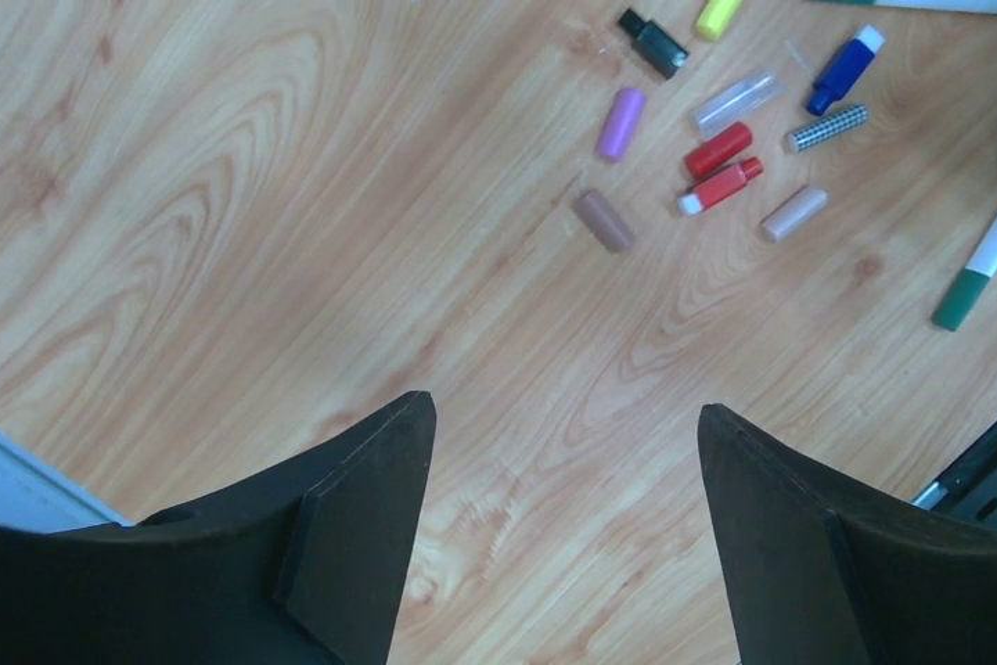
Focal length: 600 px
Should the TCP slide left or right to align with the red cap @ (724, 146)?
Right, that's it.

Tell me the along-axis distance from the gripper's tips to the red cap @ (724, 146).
6 in ahead.

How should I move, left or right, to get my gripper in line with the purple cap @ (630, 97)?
Right.

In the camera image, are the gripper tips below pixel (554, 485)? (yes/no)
No.

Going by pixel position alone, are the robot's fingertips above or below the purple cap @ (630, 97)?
The robot's fingertips appear below the purple cap @ (630, 97) in the image.

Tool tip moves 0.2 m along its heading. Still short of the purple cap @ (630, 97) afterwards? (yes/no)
no

